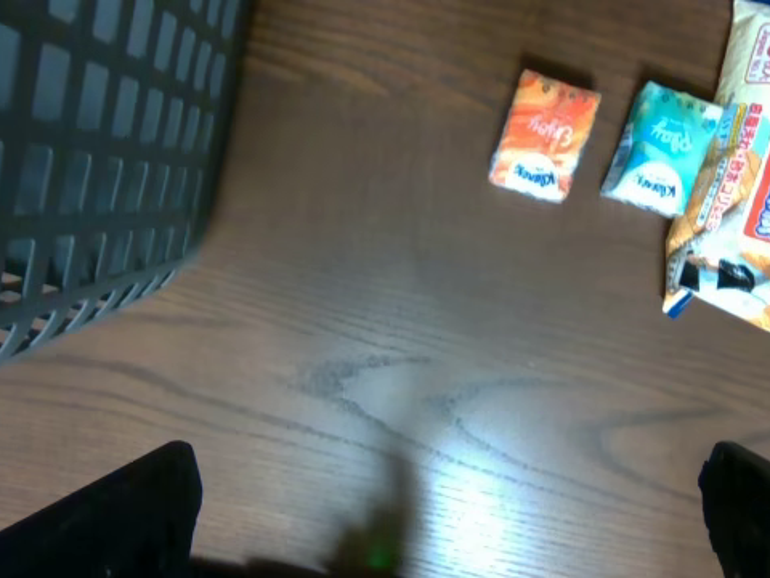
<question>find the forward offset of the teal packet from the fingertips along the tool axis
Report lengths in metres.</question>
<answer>That'd be 0.268 m.</answer>
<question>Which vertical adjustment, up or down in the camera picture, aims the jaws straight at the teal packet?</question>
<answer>Up, toward the teal packet.</answer>
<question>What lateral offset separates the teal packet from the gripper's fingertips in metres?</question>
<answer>My estimate is 0.143 m to the right.</answer>
